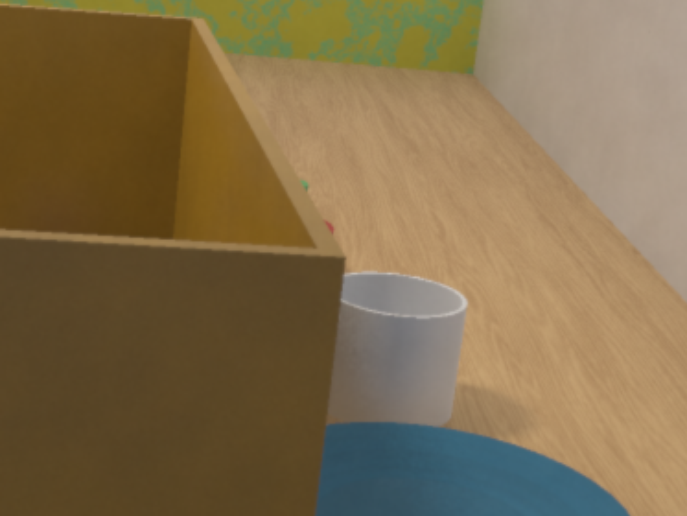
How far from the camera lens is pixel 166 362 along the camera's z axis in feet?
1.797

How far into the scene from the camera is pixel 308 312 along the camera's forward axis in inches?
21.72

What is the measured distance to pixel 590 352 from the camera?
1.169 meters

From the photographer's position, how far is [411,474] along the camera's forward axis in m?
0.900

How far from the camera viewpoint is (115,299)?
1.763 feet

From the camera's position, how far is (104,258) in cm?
53.2

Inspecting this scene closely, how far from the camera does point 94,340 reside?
541 mm

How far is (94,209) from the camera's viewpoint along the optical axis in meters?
1.131
